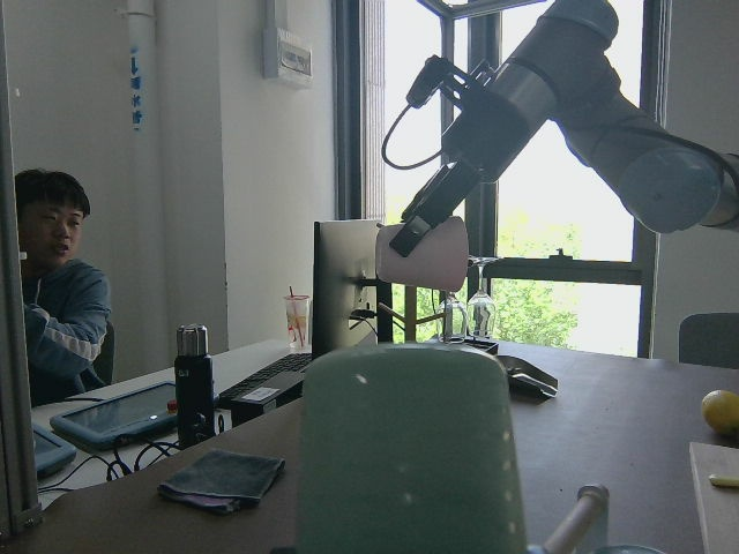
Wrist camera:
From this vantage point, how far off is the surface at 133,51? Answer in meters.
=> 2.507
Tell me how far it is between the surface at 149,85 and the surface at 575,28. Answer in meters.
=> 2.473
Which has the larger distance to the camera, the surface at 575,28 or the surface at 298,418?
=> surface at 298,418
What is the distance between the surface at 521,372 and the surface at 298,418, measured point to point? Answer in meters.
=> 0.487
